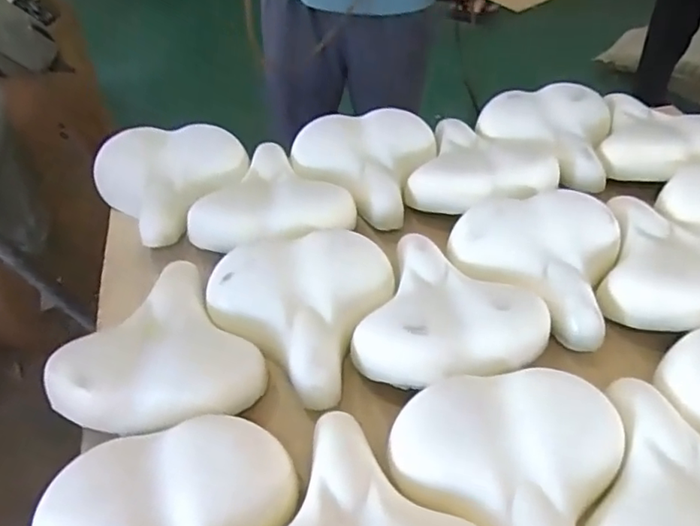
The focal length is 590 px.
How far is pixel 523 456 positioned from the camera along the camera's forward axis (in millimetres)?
589

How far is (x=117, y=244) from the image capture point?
921mm

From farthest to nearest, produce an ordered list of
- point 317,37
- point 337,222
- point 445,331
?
point 317,37 > point 337,222 > point 445,331

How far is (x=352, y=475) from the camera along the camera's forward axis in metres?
0.592

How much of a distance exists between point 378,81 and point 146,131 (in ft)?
1.986

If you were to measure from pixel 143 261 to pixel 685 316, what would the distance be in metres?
0.764

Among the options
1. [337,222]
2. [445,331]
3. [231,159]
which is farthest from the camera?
[231,159]

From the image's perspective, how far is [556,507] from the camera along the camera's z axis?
22.32 inches

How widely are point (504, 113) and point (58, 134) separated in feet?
3.670

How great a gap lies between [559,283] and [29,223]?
4.042 feet

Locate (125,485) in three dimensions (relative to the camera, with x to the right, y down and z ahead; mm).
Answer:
(-212, 210, 557)

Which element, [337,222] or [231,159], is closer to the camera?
[337,222]

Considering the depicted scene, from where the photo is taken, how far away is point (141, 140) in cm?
96.9

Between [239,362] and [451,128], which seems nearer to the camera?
[239,362]

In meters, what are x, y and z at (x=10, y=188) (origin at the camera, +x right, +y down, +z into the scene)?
(-0.767, -0.167, 1.329)

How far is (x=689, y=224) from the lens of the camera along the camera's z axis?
2.795 feet

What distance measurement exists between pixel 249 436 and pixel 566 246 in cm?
49.1

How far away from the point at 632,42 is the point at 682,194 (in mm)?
1762

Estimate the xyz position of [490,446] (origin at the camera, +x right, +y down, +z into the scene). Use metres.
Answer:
(0.142, 0.185, 0.593)

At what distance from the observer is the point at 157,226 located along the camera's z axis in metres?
0.888

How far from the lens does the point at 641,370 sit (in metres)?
0.722

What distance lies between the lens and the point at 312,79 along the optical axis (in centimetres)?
140.1
